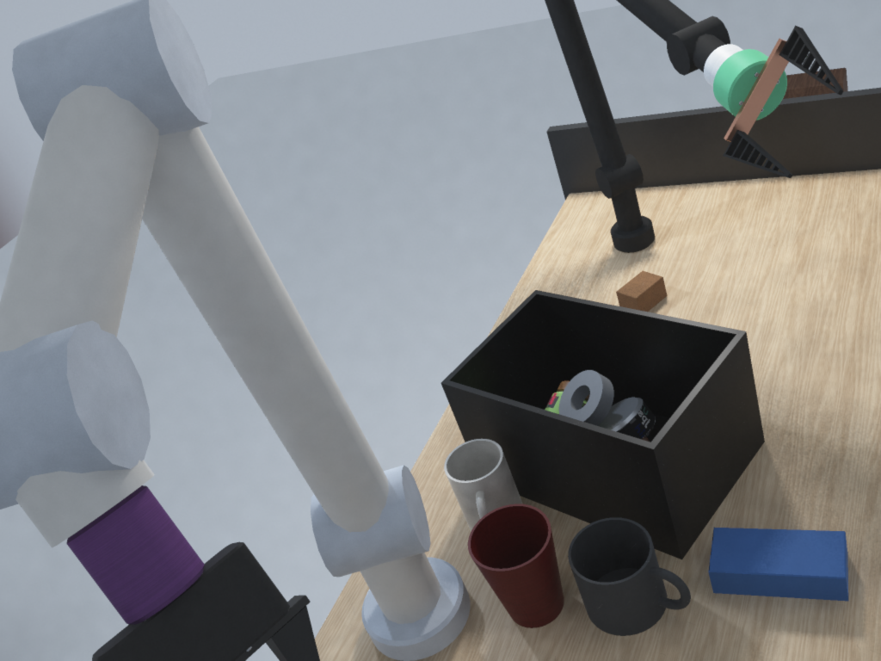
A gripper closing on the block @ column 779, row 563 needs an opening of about 68 mm.
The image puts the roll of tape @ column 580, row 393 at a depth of 1116 mm.
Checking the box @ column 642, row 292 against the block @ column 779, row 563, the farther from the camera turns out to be the box.
